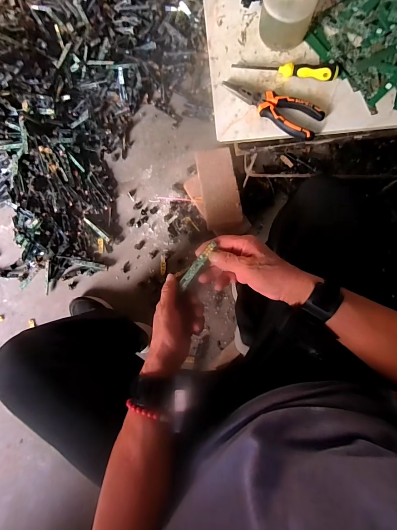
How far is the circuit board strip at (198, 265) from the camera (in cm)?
41.2
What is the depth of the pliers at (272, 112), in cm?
44.4
